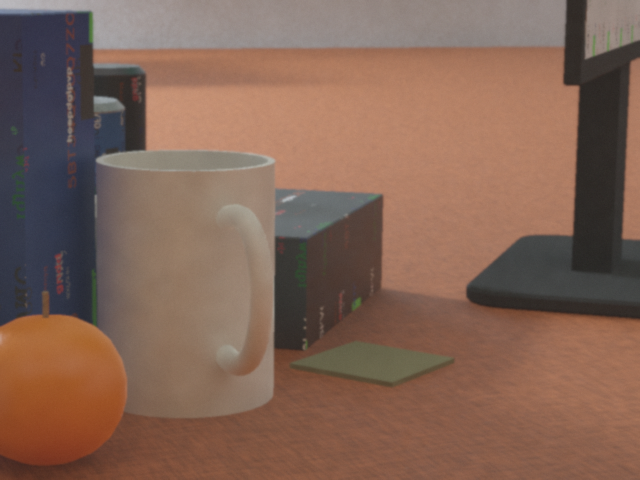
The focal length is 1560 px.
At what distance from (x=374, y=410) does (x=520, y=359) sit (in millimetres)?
124

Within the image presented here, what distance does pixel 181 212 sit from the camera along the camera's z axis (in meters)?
0.664

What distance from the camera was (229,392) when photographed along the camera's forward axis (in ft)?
2.244

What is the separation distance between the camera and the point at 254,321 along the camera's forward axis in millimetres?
646

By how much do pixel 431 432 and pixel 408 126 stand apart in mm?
1341

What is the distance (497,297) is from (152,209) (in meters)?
0.303

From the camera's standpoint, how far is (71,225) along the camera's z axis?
692mm

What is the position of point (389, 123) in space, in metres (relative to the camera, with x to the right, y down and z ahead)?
(0.090, -0.151, 2.020)

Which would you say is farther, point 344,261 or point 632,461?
point 344,261

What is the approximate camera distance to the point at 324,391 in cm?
72.6

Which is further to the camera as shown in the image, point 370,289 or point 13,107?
point 370,289

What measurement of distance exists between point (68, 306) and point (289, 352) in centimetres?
14.5

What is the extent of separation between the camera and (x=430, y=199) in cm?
134.6

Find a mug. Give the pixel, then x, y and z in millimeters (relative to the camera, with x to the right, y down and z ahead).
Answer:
(188,278), at (-56, 17, 669)

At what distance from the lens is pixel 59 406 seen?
1.920 ft

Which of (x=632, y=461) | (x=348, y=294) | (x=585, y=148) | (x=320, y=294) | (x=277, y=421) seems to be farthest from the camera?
(x=585, y=148)

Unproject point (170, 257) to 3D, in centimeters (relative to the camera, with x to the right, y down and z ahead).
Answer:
(-6.4, 0.7, 66.7)

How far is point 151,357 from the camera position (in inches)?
26.63
